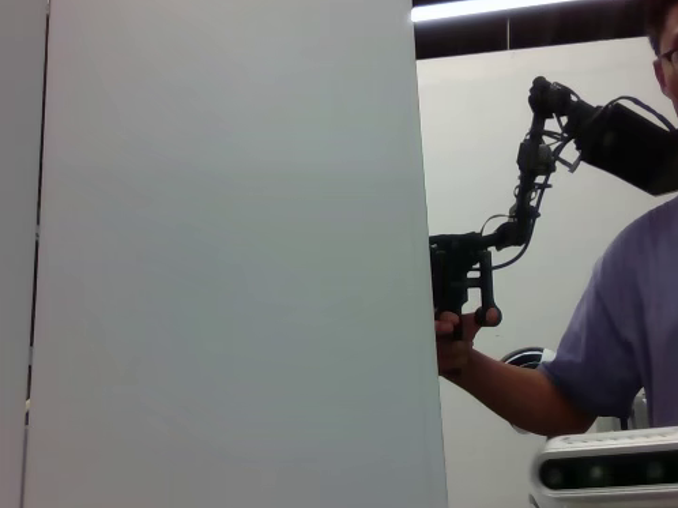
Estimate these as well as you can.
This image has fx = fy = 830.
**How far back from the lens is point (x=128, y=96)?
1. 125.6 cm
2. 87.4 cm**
2

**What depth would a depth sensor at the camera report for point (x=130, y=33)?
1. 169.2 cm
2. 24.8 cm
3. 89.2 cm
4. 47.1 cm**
3

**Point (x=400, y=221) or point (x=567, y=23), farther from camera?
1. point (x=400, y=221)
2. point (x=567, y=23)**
2

